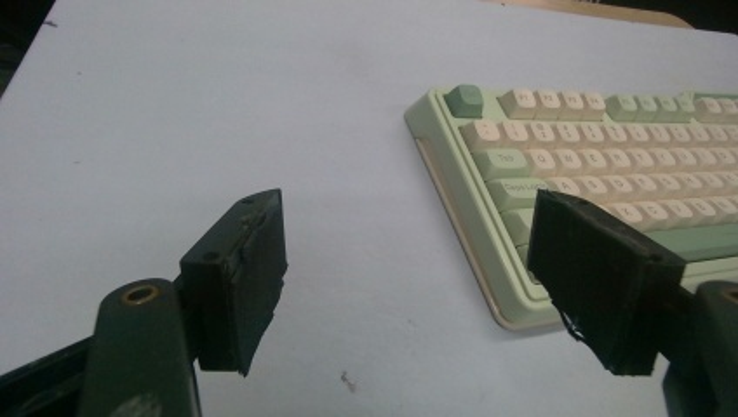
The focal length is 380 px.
Input: Any idea how far pixel x=564, y=303 is from pixel x=70, y=264?
Options: 1232 millimeters | 641 millimeters | 334 millimeters | 174 millimeters
Output: 174 millimeters
Input: I'd like the distance from the camera to pixel x=564, y=303.
Options: 88 millimeters | 136 millimeters
Output: 88 millimeters
Input: Could you work out the distance between pixel x=117, y=268 and pixel x=362, y=37?
Options: 249 millimeters | 382 millimeters
Output: 249 millimeters
Input: What's the distance to pixel x=429, y=306 from the camera position?
Options: 169 millimeters | 368 millimeters
Output: 169 millimeters
Input: What's the range from the camera to pixel x=117, y=268?
Options: 678 millimeters | 319 millimeters | 1440 millimeters | 150 millimeters
Output: 150 millimeters
Input: In terms of depth, which comes first from the camera: pixel x=362, y=37 or pixel x=68, y=223?
Options: pixel x=362, y=37 | pixel x=68, y=223
Output: pixel x=68, y=223
